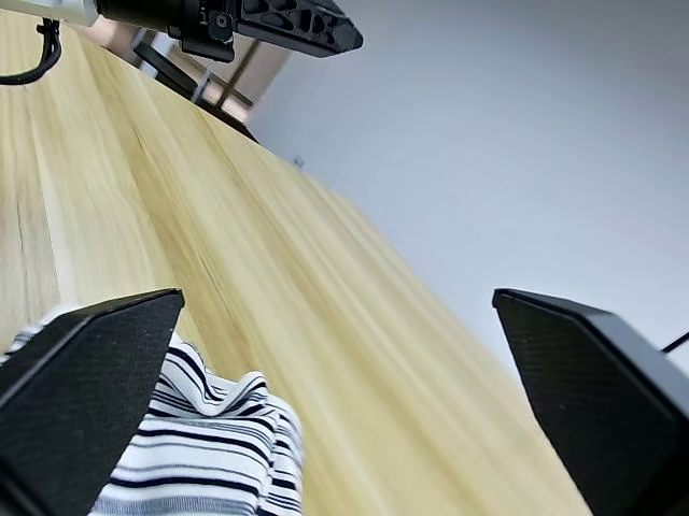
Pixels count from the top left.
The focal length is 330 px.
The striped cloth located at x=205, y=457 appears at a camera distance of 18.1 cm.
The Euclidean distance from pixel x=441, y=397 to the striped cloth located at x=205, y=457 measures 36.3 cm.
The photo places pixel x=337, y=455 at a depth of 25.4 cm.
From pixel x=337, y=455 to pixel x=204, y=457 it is 11.0 cm.
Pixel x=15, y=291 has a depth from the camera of 18.3 cm.
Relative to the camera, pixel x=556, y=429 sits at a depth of 7.1 cm.
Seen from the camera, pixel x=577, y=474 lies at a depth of 6.4 cm.
